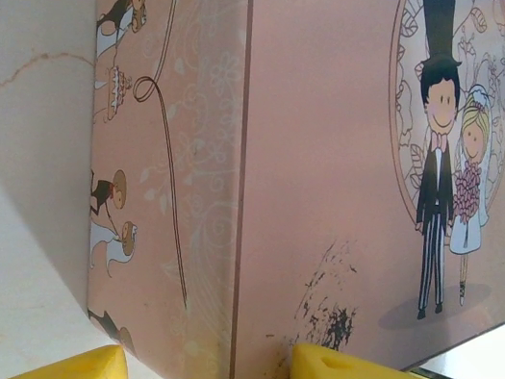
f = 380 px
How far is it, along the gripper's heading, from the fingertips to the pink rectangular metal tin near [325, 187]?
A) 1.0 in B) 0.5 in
A)
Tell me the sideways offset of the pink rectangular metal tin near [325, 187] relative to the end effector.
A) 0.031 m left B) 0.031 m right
B)
